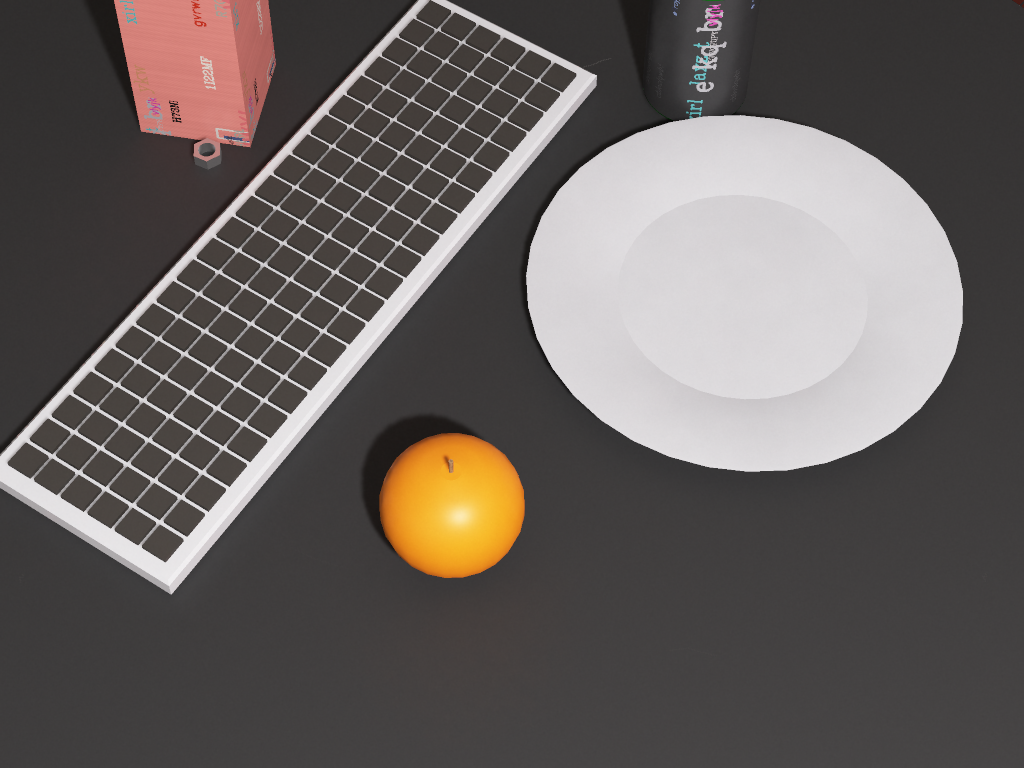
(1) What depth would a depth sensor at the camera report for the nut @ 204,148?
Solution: About 4.5 ft.
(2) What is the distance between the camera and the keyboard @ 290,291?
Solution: About 4.2 ft.
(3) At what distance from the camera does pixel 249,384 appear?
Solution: About 4.1 ft.
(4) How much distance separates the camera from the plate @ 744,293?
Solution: About 4.3 ft.
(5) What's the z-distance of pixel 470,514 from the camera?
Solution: About 3.8 ft.
